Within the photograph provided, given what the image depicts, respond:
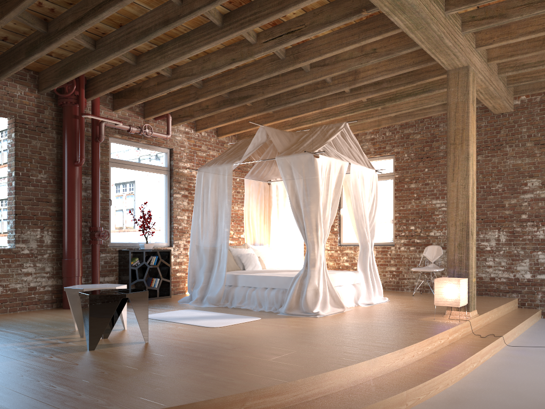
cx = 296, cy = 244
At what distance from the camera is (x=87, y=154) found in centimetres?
726

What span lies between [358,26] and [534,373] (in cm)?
429

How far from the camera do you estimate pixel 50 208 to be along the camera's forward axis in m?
6.81

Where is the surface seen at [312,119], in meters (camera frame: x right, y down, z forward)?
(0.30, -2.37, 8.86)

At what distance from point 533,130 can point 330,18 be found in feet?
14.5

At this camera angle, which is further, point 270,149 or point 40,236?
point 270,149

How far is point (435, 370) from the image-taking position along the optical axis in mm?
3981

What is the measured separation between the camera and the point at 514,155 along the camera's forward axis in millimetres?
7931

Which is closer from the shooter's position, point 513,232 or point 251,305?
point 251,305

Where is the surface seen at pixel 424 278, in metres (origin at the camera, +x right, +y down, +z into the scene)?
(2.43, 0.62, 8.84)

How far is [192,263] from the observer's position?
24.0 feet

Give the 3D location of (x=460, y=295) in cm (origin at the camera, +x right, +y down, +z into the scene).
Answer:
(194, 60, 552)

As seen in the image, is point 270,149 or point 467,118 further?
point 270,149

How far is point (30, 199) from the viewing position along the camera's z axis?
6.59 meters

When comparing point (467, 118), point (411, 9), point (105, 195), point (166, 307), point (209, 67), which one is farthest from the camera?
point (105, 195)

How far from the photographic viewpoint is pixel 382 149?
935cm

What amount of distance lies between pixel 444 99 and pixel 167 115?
4.74 meters

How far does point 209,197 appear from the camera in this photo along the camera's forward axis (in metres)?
7.12

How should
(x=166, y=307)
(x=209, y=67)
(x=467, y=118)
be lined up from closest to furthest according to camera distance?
(x=467, y=118) < (x=209, y=67) < (x=166, y=307)

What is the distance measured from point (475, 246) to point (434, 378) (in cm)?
270

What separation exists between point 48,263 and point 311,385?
5.15 m

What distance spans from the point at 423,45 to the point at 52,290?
19.5 ft

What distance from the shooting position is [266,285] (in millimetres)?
6584
